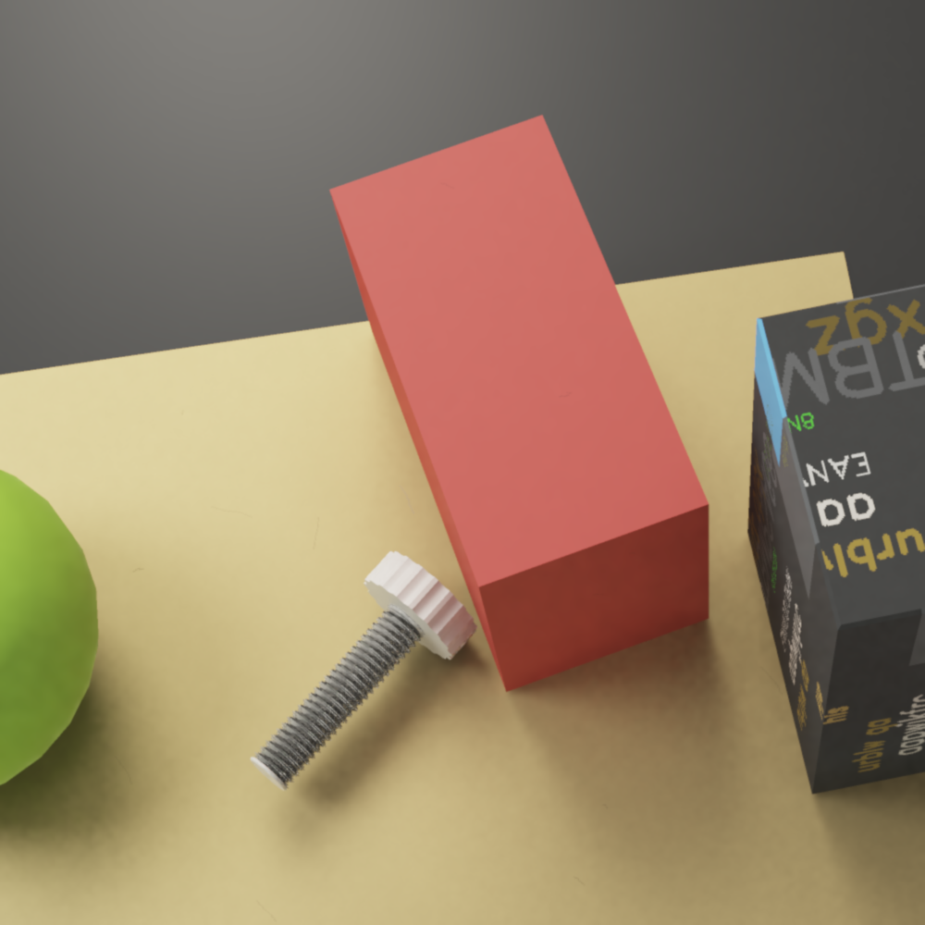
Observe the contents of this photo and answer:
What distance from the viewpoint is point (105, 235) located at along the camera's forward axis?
2.063ft

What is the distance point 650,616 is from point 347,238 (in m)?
0.116

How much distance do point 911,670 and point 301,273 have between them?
0.222 metres

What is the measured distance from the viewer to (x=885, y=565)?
441 mm

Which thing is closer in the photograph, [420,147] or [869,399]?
[869,399]

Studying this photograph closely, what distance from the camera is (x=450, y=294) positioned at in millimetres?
525

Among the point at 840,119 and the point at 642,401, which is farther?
the point at 840,119

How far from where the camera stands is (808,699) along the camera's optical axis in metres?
0.511

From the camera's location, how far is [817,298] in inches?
23.58

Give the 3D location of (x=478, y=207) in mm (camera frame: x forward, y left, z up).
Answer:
(534, -4, 60)

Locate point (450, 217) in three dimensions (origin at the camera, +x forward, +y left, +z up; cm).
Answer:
(53.4, 0.3, 5.7)

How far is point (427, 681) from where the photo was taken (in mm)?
567

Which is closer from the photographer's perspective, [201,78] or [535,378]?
[535,378]

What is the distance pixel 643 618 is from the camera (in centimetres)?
55.0

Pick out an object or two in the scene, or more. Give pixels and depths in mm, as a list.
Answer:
- bolt (370, 660): 551 mm

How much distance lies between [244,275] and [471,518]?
0.480 feet

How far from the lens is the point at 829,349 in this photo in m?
0.461

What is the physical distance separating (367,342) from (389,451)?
0.107ft
